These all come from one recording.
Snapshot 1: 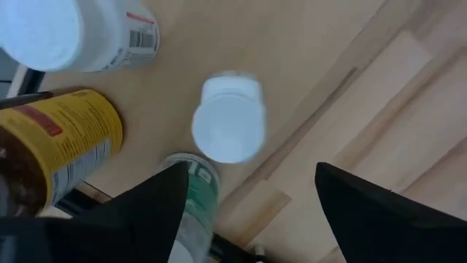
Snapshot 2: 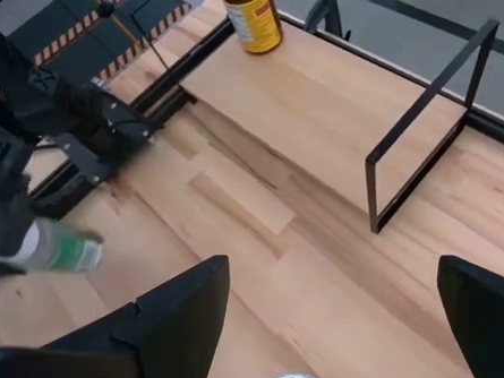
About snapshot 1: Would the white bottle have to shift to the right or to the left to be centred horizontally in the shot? right
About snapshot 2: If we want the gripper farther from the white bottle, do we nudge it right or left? right
